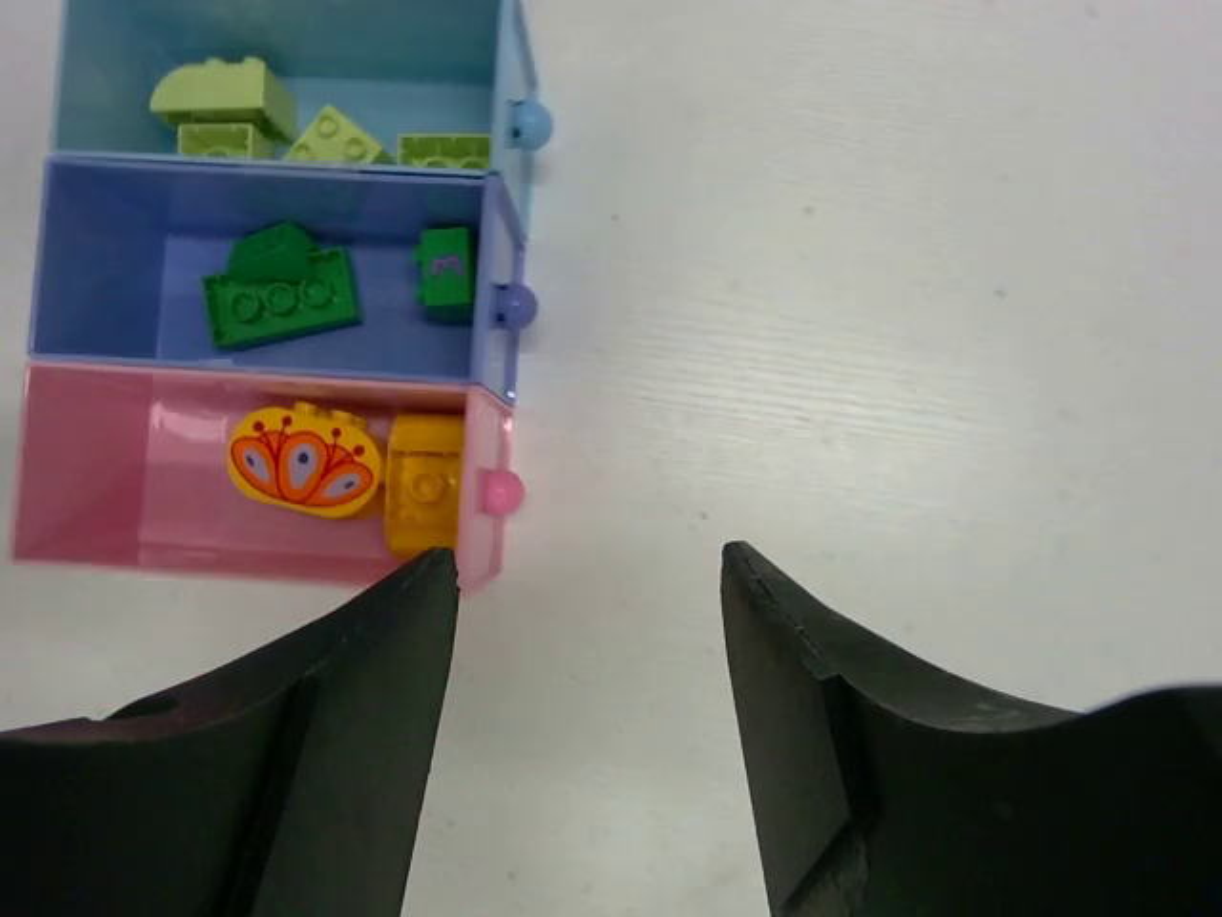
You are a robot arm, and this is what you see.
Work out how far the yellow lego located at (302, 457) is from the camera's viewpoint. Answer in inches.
That's 12 in.
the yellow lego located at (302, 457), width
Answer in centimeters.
About 4 cm across.
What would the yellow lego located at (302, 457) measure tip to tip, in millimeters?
Around 62 mm long.
